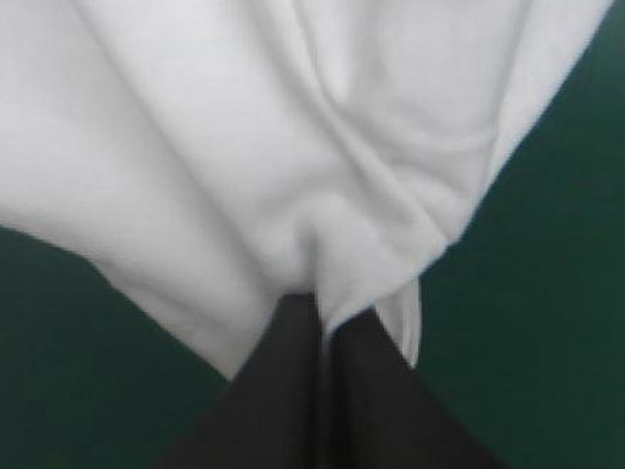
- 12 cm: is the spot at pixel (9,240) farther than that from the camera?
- Yes.
